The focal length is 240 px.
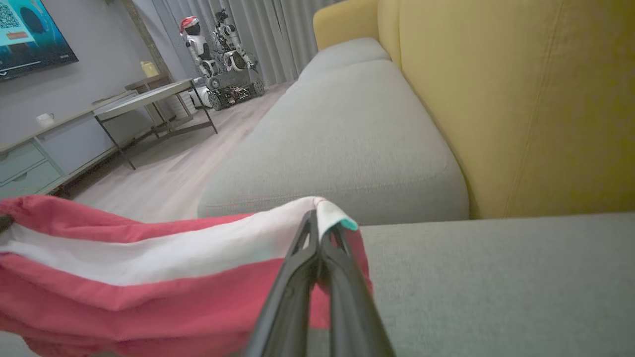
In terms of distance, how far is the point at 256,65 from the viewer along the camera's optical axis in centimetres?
301.2

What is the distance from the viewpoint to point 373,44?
1.744m

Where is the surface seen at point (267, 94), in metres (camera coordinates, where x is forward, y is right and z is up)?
(2.994, -0.622, 1.274)

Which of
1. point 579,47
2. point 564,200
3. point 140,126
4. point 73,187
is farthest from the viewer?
point 140,126

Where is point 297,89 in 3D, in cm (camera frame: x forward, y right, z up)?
(106.5, -8.7, 47.7)

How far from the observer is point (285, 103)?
91.2 centimetres

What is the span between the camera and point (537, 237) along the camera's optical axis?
0.773 feet

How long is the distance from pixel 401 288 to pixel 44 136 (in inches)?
98.36

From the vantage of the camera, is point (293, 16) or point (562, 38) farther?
point (293, 16)

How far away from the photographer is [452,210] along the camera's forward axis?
0.426 meters

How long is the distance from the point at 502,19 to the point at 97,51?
332.9 centimetres

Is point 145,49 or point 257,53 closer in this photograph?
point 145,49

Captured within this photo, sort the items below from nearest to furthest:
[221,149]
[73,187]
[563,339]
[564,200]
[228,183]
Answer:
[563,339], [564,200], [228,183], [221,149], [73,187]

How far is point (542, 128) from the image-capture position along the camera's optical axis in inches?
11.32

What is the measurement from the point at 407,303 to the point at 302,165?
35.0cm

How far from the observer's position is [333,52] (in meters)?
1.852

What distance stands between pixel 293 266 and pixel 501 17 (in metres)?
0.410

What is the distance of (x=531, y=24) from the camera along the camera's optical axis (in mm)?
252

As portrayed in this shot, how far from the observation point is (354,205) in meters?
0.436

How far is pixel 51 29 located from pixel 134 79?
76.2 cm

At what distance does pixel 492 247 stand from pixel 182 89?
2249 mm

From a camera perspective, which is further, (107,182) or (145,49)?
(145,49)

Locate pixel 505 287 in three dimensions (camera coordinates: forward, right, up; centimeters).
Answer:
(19.5, 15.4, -7.3)
